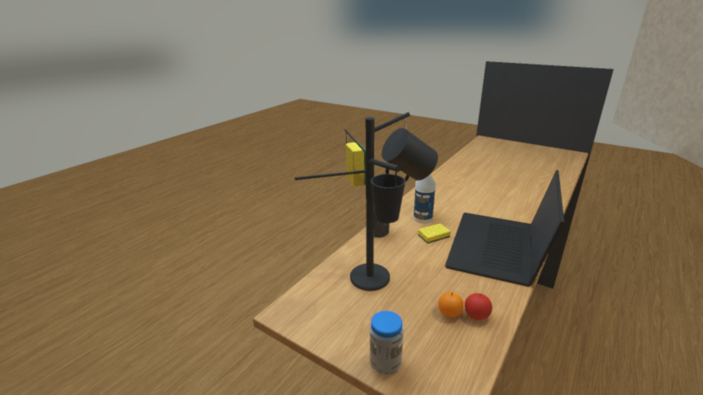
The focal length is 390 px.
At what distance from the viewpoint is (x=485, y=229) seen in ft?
4.31

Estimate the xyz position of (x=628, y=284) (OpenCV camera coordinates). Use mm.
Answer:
(1691, 530, 2368)

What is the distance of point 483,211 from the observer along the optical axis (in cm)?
144.8

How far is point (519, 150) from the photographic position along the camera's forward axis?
79.30 inches

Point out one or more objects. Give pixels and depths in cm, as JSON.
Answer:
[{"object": "sponge", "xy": [355, 164], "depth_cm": 107.0}, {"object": "laptop", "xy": [508, 241], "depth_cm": 124.1}, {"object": "mug", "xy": [409, 154], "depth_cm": 92.6}]

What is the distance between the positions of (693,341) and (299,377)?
1.99 m

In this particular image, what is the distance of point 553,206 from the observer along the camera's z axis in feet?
3.56

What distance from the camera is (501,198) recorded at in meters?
1.53

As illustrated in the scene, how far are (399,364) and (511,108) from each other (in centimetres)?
168.4

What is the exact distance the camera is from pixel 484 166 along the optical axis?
1829 millimetres

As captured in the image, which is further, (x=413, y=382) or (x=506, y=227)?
(x=506, y=227)

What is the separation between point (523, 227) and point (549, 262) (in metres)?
1.17

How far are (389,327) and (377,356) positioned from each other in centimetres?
7.5

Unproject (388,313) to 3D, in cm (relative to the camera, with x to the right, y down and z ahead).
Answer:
(7.9, 24.5, 81.9)

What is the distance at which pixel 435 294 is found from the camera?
3.436 ft

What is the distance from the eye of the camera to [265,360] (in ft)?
6.30

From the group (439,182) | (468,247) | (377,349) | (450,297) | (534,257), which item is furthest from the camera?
(439,182)

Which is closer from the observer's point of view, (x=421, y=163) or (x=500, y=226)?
(x=421, y=163)
